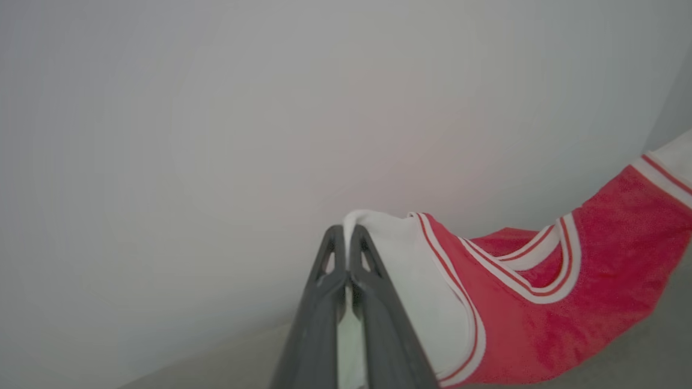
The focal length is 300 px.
Estimate the distance from the camera to the spot at pixel (149, 97). I need it in cm. Roughly is fine. Tell me briefly. -> Roughly 26 cm.
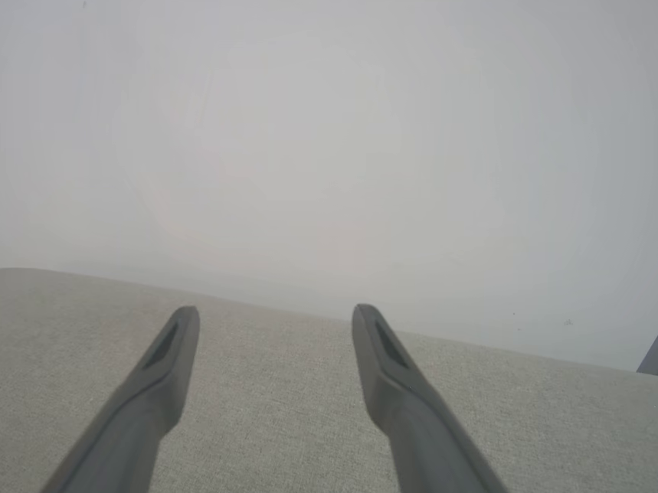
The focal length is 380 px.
Estimate the distance from the camera to the spot at pixel (2, 468). I need it in cm. Roughly is fine. Tell me briefly. -> Roughly 22 cm.
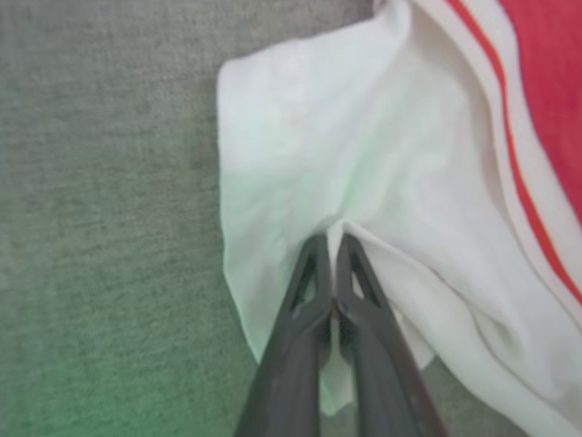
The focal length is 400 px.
Estimate the distance from the camera to the spot at pixel (89, 209). I need it in cm. Roughly is fine. Tell me briefly. -> Roughly 9 cm.
